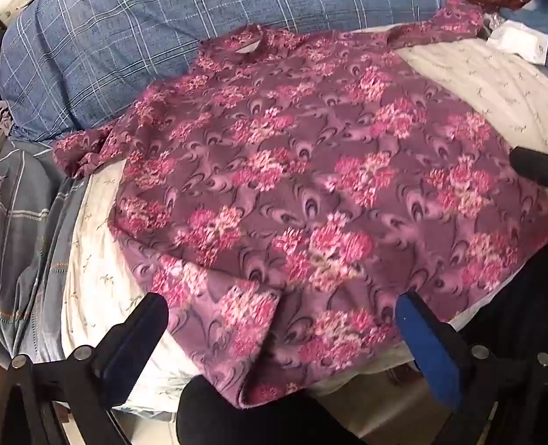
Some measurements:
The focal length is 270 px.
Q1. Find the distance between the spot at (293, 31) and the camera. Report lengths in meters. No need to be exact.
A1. The camera is 0.38 m from the spot at (293, 31).

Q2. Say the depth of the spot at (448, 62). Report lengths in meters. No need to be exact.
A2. The depth is 0.26 m.

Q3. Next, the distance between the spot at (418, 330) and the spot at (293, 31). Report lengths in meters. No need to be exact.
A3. Looks like 0.48 m.

